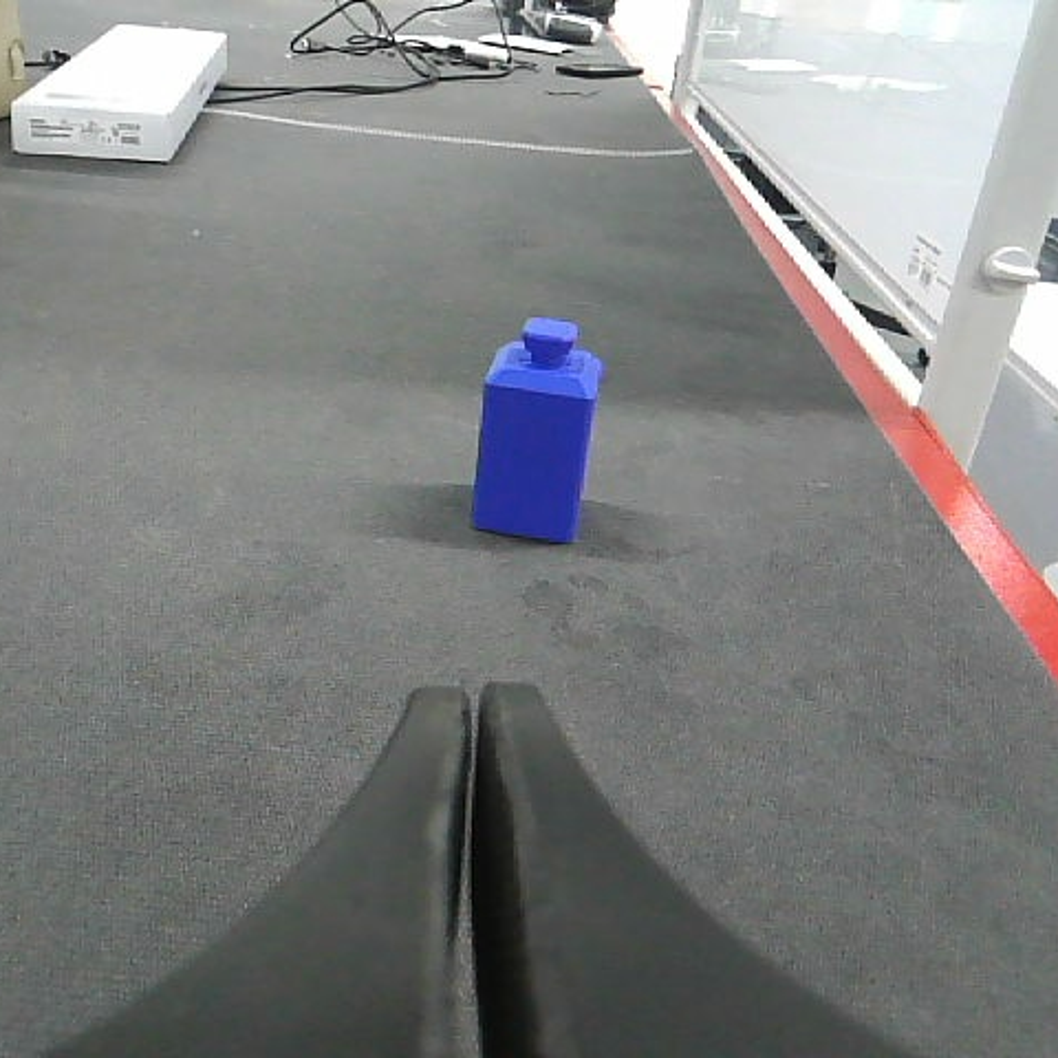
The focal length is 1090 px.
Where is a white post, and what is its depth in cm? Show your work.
Location: (1008, 221)
Edge pixels: (973, 214), (1042, 235)
Span in the image = √((1042 - 973)² + (235 - 214)²) = 72 px
Actual span ≈ 3.8 cm
Depth = focal length · actual span / span in the image = 1090 · 3.8 / 72 = 57.5 cm
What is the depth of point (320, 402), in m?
0.593
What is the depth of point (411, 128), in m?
1.322
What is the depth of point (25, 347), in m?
0.623
